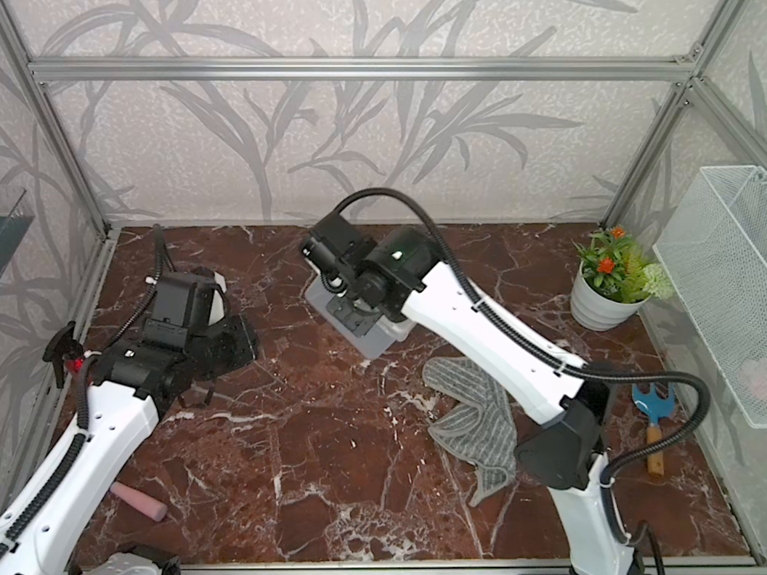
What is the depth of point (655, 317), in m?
1.115
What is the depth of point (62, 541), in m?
0.429
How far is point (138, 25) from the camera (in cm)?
91.4
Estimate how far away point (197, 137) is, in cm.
109.4
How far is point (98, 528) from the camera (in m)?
0.821
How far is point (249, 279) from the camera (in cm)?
114.0
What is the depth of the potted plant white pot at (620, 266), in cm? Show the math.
Opposite edges: (589, 233), (650, 300)
Actual span ≈ 15.6 cm
Apparent span = sqrt((650 - 589)^2 + (300 - 233)^2) = 91 px
Focal length ≈ 530 px
Distance from the camera = focal length * actual span / apparent span = 530 * 15.6 / 91 = 90.9 cm
